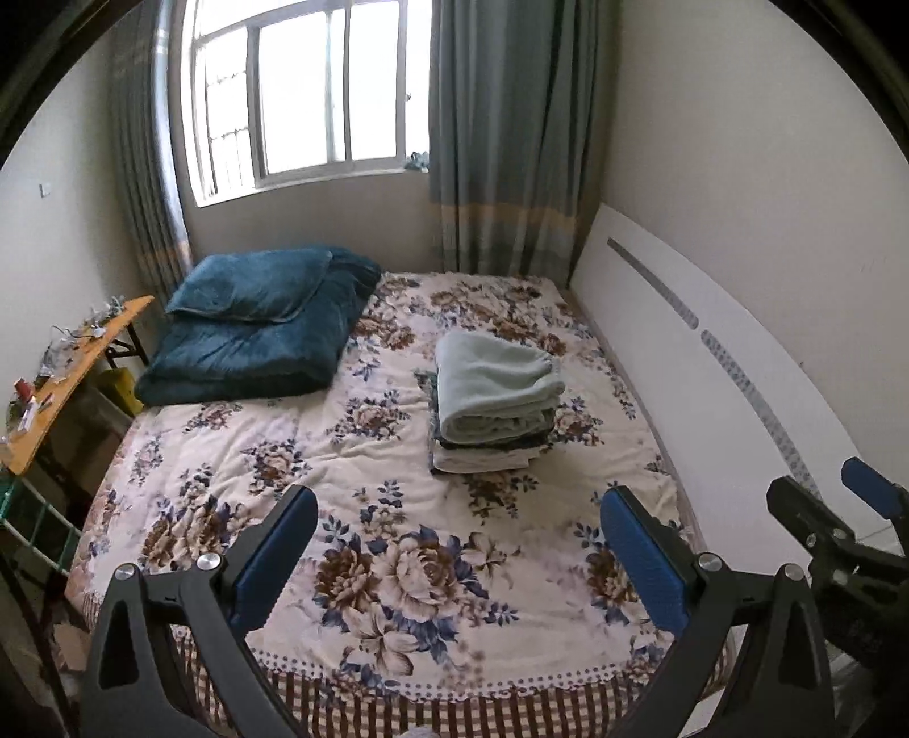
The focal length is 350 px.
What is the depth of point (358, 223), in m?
1.711
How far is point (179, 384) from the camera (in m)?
0.952
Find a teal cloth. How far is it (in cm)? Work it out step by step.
Pixel: (497, 388)
Endpoints: (437, 389), (563, 382)
Apparent size = sqrt((563 - 437)^2 + (389 - 382)^2) = 126 px
Physical size: about 26.6 cm
Distance = focal length * physical size / apparent size = 350 * 26.6 / 126 = 73.9 cm
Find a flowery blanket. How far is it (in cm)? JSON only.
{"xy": [471, 603], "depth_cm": 58.1}
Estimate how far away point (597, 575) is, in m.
0.616
